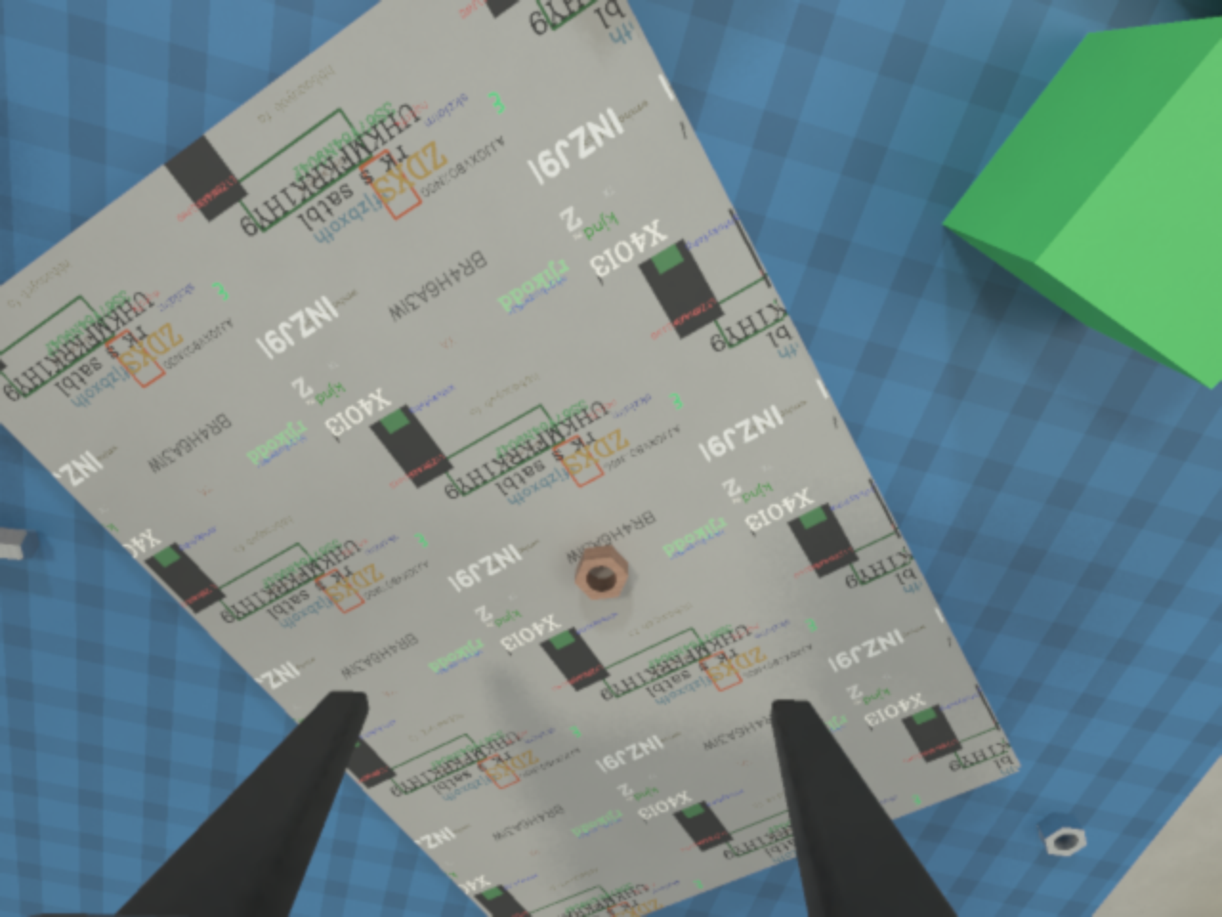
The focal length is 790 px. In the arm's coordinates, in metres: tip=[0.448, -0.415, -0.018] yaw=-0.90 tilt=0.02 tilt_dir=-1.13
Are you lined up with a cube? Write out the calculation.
Cube: pixel (1119, 193)
Where the gripper would land: (579, 577)
Error right in the picture: about 0.077 m
Error up in the picture: about 0.076 m
Picture right, in the arm's axes = (cos(yaw), sin(yaw)) = (cos(-0.90), sin(-0.90)) = (0.622, -0.783)
Picture up, in the arm's axes = (-sin(yaw), cos(yaw)) = (0.783, 0.622)
Move = error right * picture right + error up * picture up = 0.077 * (0.622, -0.783) + 0.076 * (0.783, 0.622) = (0.107, -0.013) m
New position = tip + move = (0.448, -0.415) + (0.107, -0.013) = (0.555, -0.428) m
Length of the move = sqrt(0.107^2 + (-0.013)^2) = 0.108 m
Lined up (within 0.02 m)? 0.108 >= 0.02, so no
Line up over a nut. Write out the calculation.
Nut: pixel (606, 583)
Where the gripper would land: (579, 577)
Error right in the picture: about 0.005 m
Error up in the picture: about -0.003 m
Picture right, in the arm's axes = (cos(yaw), sin(yaw)) = (cos(-0.90), sin(-0.90)) = (0.622, -0.783)
Picture up, in the arm's axes = (-sin(yaw), cos(yaw)) = (0.783, 0.622)
Move = error right * picture right + error up * picture up = 0.005 * (0.622, -0.783) + (-0.003) * (0.783, 0.622) = (0.001, -0.006) m
New position = tip + move = (0.448, -0.415) + (0.001, -0.006) = (0.449, -0.421) m
Length of the move = sqrt(0.001^2 + (-0.006)^2) = 0.006 m
Lined up before the move (within 0.02 m)? 0.006 < 0.02, so yes
